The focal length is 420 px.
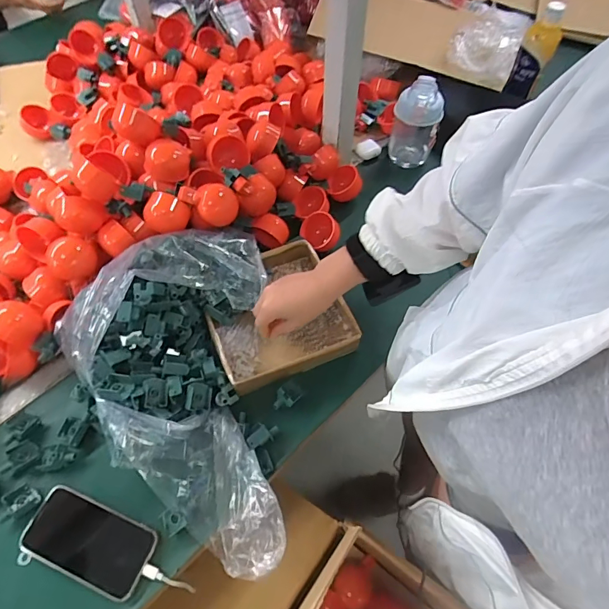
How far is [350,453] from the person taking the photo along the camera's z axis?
4.126 ft

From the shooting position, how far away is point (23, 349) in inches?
21.94

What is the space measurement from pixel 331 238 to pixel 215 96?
36.4cm

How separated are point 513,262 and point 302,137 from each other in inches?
22.17

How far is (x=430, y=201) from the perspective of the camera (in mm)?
433

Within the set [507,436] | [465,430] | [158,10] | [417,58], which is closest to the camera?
[507,436]

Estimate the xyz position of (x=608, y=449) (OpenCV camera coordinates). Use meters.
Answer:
(0.164, 0.078, 0.228)

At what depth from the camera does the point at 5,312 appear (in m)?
0.539

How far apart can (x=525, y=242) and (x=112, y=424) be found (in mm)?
471

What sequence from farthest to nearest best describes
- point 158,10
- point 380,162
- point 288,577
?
point 158,10, point 380,162, point 288,577

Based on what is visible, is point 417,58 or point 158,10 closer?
point 158,10

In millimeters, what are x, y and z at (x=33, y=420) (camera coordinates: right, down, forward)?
(-359, 153, 558)

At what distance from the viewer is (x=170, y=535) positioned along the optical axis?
488 mm

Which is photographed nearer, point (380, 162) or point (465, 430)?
point (465, 430)

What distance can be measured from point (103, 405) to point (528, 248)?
0.481 metres

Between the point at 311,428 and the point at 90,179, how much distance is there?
1.432 ft

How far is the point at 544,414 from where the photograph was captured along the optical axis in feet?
0.875

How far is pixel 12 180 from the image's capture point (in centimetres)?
72.1

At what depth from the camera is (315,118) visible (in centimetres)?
77.7

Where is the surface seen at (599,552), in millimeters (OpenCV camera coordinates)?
(164, 138, 234)

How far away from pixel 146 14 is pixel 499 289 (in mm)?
1080

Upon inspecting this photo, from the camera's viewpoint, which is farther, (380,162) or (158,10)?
(158,10)

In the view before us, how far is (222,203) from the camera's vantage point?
23.91 inches
